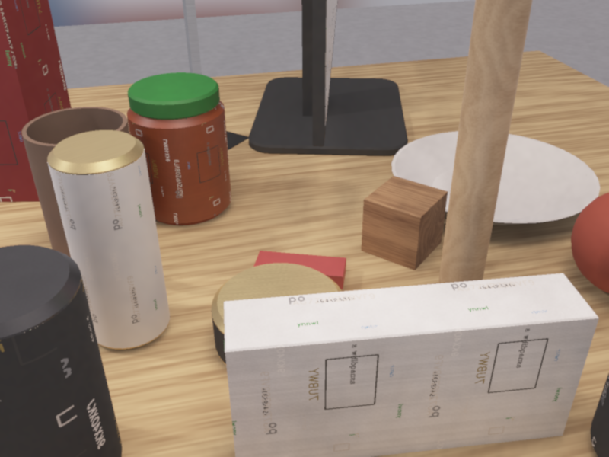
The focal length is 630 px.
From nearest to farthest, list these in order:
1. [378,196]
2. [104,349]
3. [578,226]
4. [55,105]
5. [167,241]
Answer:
[104,349] → [578,226] → [378,196] → [167,241] → [55,105]

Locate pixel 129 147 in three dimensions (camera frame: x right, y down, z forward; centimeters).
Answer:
(-9.9, -4.6, 35.6)

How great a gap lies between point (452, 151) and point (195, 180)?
26.7 centimetres

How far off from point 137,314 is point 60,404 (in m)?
0.121

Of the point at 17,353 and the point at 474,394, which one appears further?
the point at 474,394

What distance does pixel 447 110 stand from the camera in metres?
0.760

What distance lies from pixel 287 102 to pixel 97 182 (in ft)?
1.458

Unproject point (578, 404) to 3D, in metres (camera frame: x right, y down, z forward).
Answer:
(0.160, 0.103, 0.368)

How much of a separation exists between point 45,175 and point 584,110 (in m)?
0.613

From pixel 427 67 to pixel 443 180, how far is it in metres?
0.355

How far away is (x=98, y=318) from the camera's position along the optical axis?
393 millimetres

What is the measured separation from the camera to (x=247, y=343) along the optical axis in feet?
0.949

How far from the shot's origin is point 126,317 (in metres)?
0.392

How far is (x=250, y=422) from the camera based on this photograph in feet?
1.022

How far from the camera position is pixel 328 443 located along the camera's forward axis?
32.7 cm

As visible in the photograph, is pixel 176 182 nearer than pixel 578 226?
No

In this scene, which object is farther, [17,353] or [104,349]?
[104,349]

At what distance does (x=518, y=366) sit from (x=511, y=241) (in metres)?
0.219

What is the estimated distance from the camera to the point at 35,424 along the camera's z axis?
272mm

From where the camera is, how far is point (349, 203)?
569 mm

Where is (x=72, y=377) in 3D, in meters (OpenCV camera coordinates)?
(-0.102, 0.065, 0.276)

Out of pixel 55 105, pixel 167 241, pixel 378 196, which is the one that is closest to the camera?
pixel 378 196

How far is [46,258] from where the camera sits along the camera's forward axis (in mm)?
284
